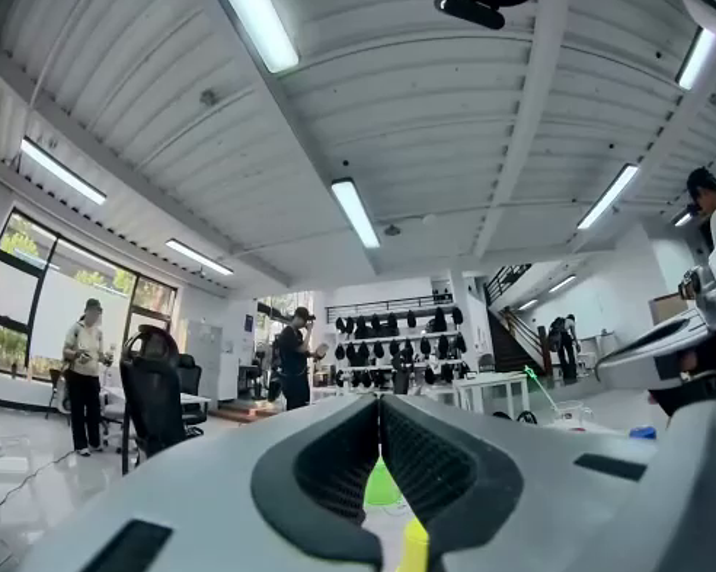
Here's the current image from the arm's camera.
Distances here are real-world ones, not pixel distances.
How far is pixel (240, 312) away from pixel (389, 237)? Estimated: 383 centimetres.
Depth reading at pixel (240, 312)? Maybe 490 centimetres.
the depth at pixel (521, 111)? Estimated at 130 centimetres.
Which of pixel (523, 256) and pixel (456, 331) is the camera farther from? Probably pixel (523, 256).
